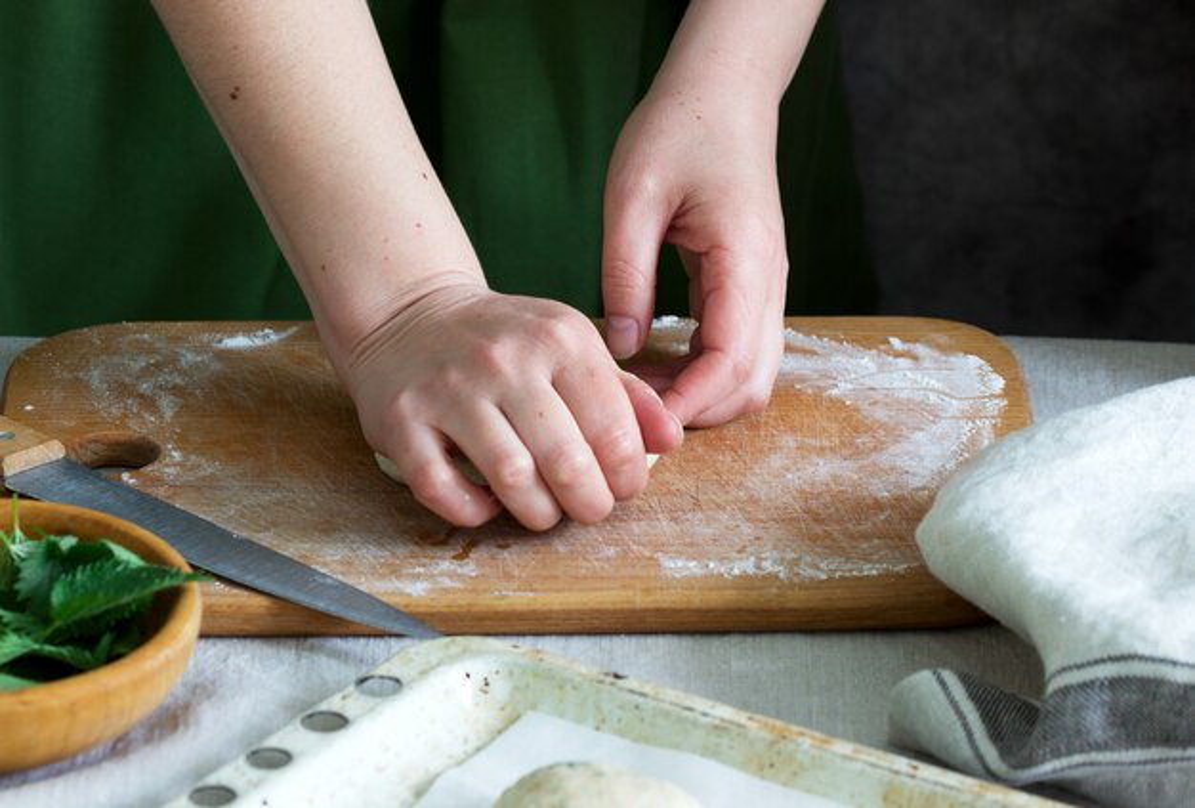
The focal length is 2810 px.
Need depth of the nettle leaf at <107, 591> from the camera. A rough figure will do. Answer in a sentence. Judging by eye, the nettle leaf at <107, 591> is 850 mm from the camera.
